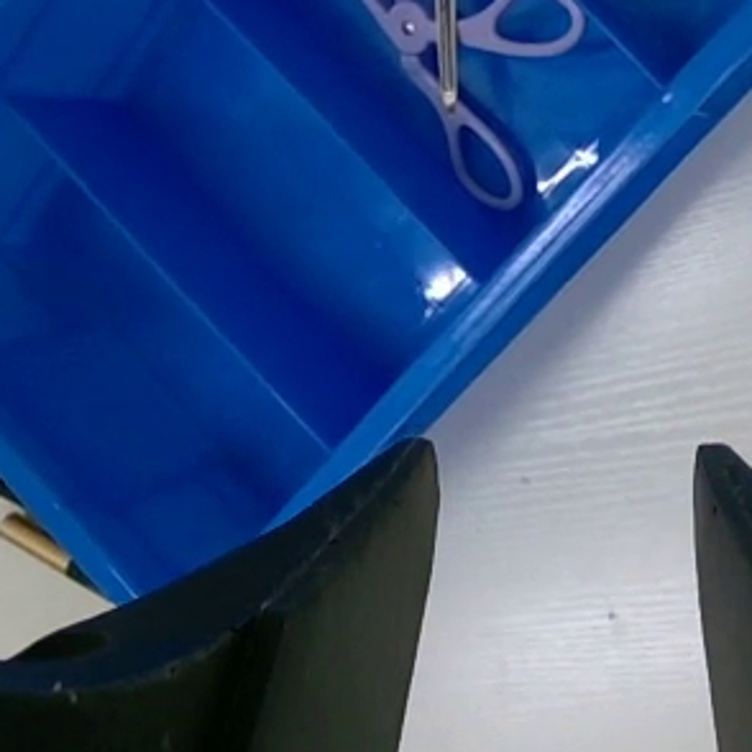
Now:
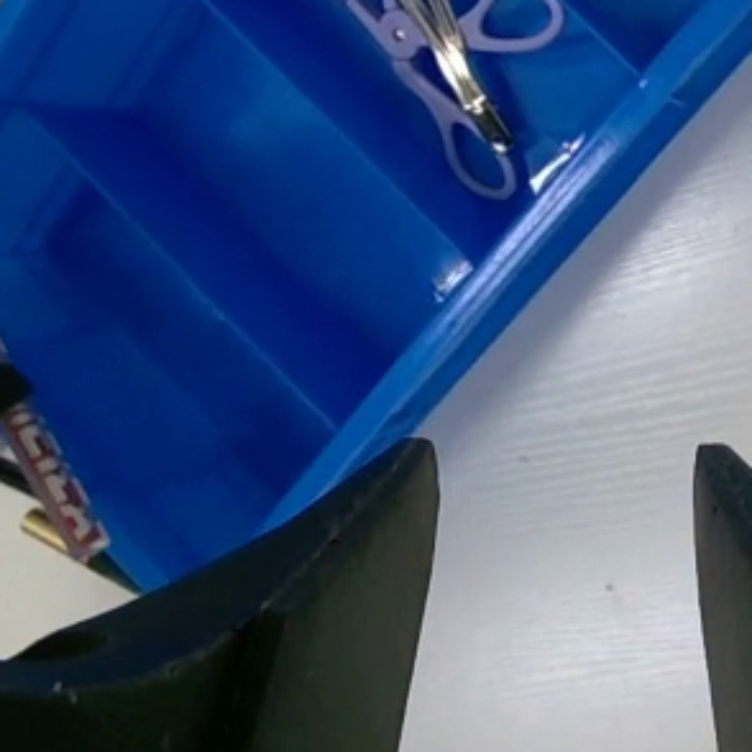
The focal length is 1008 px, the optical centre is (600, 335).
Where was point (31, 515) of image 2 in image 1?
[10, 520]
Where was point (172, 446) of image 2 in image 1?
[156, 456]
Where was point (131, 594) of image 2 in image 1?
[111, 604]
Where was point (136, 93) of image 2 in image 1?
[125, 83]
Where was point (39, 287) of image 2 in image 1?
[19, 285]
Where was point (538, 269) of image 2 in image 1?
[545, 284]
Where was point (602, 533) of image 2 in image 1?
[604, 559]
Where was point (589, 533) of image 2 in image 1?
[591, 559]
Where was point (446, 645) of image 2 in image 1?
[438, 669]
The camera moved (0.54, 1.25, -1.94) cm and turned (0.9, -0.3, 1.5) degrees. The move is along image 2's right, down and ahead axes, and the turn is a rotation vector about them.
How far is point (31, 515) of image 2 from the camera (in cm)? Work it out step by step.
In image 1: (10, 520)
Lens distortion: too large to triangulate
Estimated depth ~ 47.2 cm
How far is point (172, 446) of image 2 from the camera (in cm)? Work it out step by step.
In image 1: (156, 456)
Lens distortion: small
Without the rotation = (156, 456) rotated by (-0.9, 0.3, -1.5) degrees = (165, 483)
Parallax in y = 483 - 446 = 37 px
Pixels from centre = 483 - 335 = 148 px
Depth = (focal length * move down - pixels from centre * move ahead) / parallax = (1008 * 1.25 - 148 * (-1.94)) / 37 = (1260 - (-287.12)) / 37 = 1547.12 / 37 = 41.8 cm
